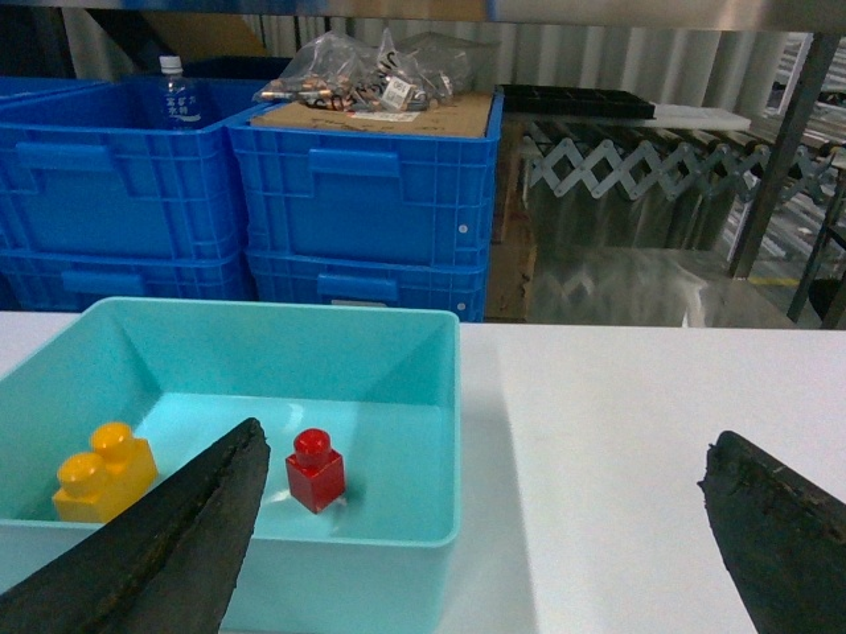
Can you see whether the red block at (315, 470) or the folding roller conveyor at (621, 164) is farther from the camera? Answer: the folding roller conveyor
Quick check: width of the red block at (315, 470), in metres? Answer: 0.040 metres
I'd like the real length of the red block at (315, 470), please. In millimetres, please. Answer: 60 millimetres
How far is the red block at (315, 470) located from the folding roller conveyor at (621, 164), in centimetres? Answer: 138.3 centimetres
